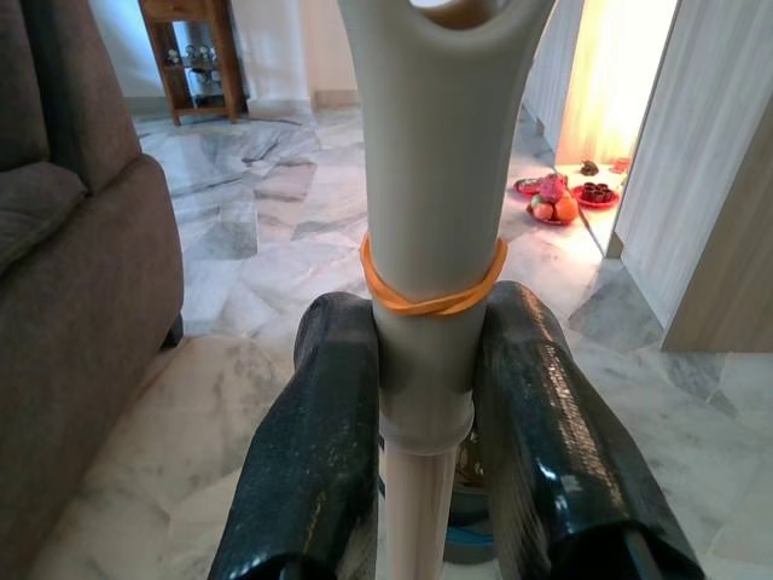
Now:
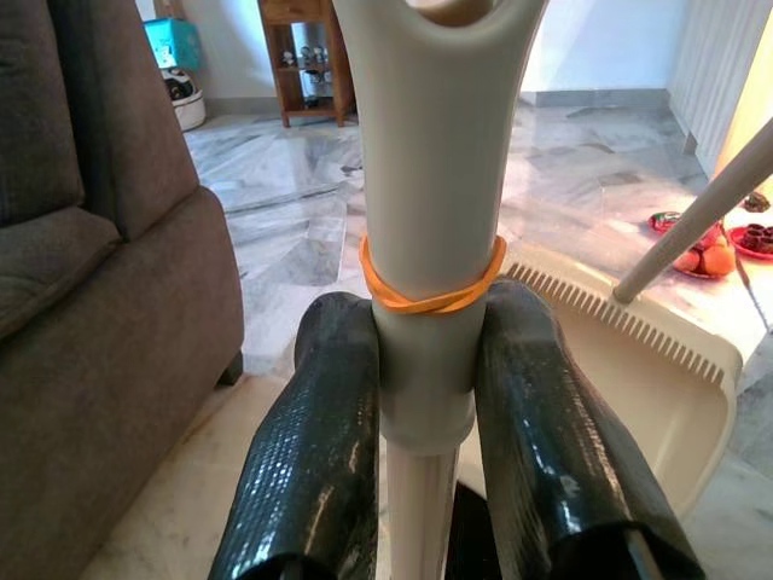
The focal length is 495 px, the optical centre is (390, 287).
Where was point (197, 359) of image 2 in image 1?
[154, 307]
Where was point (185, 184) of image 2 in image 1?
[131, 149]
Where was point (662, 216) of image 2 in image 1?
[523, 182]
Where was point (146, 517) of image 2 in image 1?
[117, 456]
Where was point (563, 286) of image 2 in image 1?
hidden
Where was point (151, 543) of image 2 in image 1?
[128, 474]
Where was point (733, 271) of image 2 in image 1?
[577, 217]
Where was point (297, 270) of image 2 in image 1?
[217, 247]
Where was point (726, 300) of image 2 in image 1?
[574, 238]
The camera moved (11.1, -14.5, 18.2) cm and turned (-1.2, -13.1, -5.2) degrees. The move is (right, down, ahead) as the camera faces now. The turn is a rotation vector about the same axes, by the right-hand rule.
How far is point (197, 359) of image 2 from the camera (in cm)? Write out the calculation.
Match in image 1: (154, 307)
Lens distortion: small
Without the rotation = (154, 307) rotated by (1.2, 13.1, 5.2) degrees = (281, 281)
Parallax in x = 281 − 197 = 84 px
Pixels from centre = 281 − 390 = -109 px
Depth = (focal length × move right − pixels from centre × move ahead) ÷ parallax = (495 × 11.1 − (-109) × 18.2) ÷ 84 = (5494.5 − (-1983.8)) ÷ 84 = 7478.3 ÷ 84 = 89.0 cm
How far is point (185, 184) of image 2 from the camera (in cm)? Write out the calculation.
Match in image 1: (131, 149)
Lens distortion: small
Without the rotation = (131, 149) rotated by (1.2, 13.1, 5.2) degrees = (273, 133)
Parallax in x = 273 − 185 = 88 px
Pixels from centre = 273 − 390 = -117 px
Depth = (focal length × move right − pixels from centre × move ahead) ÷ parallax = (495 × 11.1 − (-117) × 18.2) ÷ 88 = (5494.5 − (-2129.4)) ÷ 88 = 7623.9 ÷ 88 = 86.6 cm
